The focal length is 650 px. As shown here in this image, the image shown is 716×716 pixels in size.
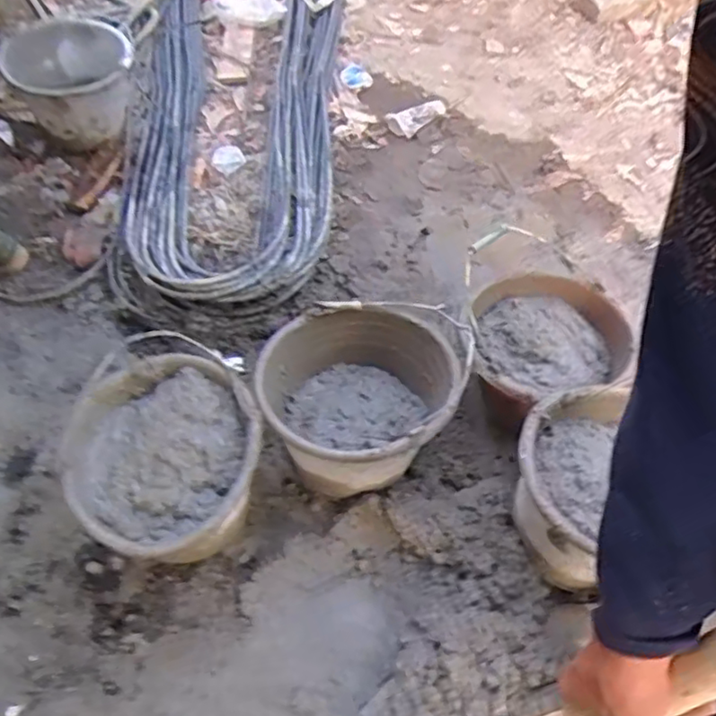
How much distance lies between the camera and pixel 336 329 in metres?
1.012

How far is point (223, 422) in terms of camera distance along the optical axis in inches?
35.97

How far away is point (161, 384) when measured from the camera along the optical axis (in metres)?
0.960

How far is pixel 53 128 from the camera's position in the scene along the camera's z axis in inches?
56.37

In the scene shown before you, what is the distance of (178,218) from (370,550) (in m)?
0.792

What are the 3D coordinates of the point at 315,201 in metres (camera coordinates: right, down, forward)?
(-0.090, -0.332, 1.371)

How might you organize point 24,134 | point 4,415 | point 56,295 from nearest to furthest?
point 4,415 → point 56,295 → point 24,134

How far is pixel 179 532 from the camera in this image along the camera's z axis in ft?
2.758

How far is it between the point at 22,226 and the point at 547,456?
1160mm

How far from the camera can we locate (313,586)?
37.66 inches

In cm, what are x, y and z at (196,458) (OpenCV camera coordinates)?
(-21.9, 13.6, 87.6)

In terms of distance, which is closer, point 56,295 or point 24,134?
point 56,295

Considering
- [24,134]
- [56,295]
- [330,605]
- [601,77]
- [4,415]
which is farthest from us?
[601,77]

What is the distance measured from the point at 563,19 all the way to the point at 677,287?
2032mm

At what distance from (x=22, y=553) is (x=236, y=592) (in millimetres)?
330

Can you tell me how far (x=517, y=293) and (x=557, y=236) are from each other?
0.386 meters

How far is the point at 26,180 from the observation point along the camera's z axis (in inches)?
57.54

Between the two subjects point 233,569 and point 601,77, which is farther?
point 601,77

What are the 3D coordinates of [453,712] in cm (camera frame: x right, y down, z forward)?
(11.7, 43.8, 80.4)

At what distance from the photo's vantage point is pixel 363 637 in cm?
91.3

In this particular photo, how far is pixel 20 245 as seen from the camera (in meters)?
1.308

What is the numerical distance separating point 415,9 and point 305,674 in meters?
1.933

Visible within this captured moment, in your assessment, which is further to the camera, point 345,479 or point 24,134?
point 24,134
